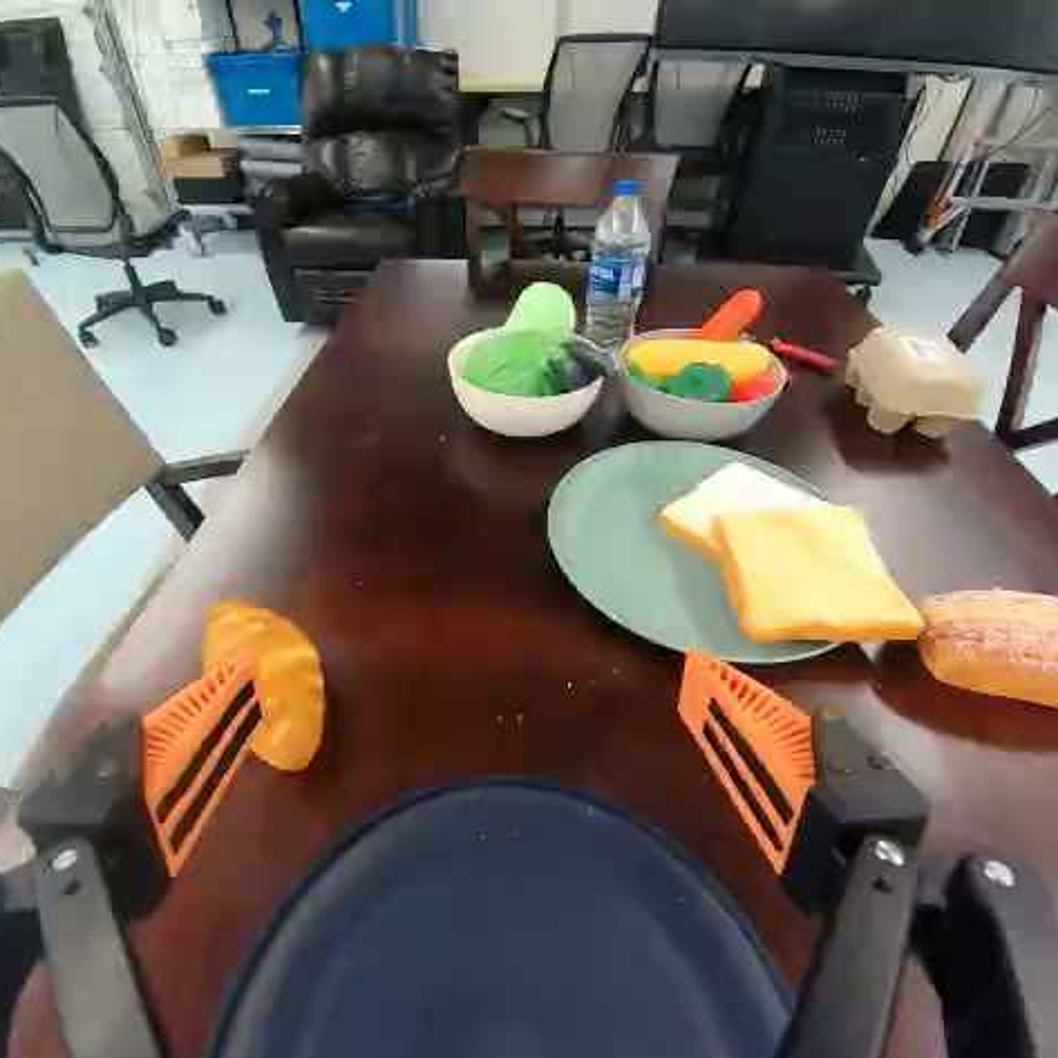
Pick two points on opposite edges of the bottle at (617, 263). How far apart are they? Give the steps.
Actual size ≈ 6.4 cm
Opposite edges: (590, 259), (647, 269)
Size in pixels = √((647 - 590)² + (269 - 259)²) = 58 px
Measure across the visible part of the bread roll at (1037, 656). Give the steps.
Actual size ≈ 6.8 cm
Opposite edges: (1029, 701), (1049, 596)
Size in pixels = √((1049 - 1029)² + (701 - 596)²) = 107 px
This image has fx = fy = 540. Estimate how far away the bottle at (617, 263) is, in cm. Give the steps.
Depth = focal length × actual size / size in pixels = 540 × 6.4 / 58 = 59.6 cm
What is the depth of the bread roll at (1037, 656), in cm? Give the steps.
Depth = focal length × actual size / size in pixels = 540 × 6.8 / 107 = 34.3 cm
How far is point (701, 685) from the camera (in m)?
0.171
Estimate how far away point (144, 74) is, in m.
2.774
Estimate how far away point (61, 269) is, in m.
3.020
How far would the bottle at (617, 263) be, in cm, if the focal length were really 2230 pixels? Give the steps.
Depth = focal length × actual size / size in pixels = 2230 × 6.4 / 58 = 246.1 cm
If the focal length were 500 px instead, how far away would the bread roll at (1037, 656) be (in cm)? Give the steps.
Depth = focal length × actual size / size in pixels = 500 × 6.8 / 107 = 31.8 cm
